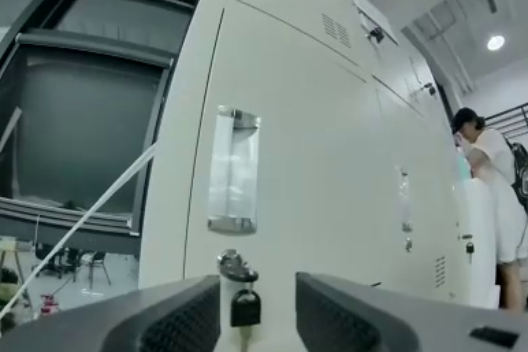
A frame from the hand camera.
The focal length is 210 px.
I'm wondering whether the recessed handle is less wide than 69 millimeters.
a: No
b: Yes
b: Yes
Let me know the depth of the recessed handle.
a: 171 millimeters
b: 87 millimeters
a: 171 millimeters
